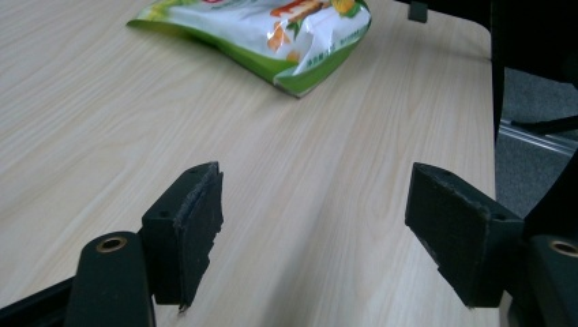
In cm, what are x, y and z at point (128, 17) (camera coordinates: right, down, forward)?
(-15.9, -14.6, 29.2)

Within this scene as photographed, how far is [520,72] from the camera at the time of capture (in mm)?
1392

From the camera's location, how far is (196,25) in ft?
0.80

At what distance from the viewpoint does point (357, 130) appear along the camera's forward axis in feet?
0.73

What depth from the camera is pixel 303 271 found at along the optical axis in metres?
0.16

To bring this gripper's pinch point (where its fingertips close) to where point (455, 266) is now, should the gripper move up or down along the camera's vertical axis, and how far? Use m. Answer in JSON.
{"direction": "down", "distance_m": 0.020}

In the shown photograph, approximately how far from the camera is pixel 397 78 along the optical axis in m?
0.27

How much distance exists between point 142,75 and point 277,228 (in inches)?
6.79

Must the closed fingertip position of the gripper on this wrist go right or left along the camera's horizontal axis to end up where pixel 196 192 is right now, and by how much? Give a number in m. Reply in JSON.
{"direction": "left", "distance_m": 0.034}

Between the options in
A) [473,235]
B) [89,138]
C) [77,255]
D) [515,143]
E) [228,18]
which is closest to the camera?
[473,235]

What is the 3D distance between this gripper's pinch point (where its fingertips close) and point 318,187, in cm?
7.8

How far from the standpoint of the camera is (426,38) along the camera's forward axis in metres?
0.31

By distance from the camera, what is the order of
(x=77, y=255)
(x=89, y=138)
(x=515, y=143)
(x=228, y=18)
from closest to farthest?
(x=77, y=255) → (x=89, y=138) → (x=228, y=18) → (x=515, y=143)

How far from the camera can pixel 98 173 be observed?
0.18 m

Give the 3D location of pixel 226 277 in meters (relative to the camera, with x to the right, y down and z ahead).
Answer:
(-0.032, 0.059, 0.154)

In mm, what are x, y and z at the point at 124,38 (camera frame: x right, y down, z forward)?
(-151, -115, 270)

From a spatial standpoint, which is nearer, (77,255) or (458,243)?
(458,243)

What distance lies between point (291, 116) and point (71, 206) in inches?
5.99

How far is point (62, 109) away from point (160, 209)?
0.662ft

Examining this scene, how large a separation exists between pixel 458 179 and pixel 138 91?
8.98 inches

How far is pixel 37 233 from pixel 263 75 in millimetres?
180

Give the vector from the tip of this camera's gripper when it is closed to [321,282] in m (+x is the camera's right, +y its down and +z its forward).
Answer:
(0.007, 0.055, 0.042)

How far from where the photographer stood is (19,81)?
0.23 metres

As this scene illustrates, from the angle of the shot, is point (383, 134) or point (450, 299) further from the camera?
point (383, 134)

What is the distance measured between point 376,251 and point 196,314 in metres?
0.10

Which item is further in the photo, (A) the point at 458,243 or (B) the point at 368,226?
(B) the point at 368,226

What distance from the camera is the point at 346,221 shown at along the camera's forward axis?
0.18 metres
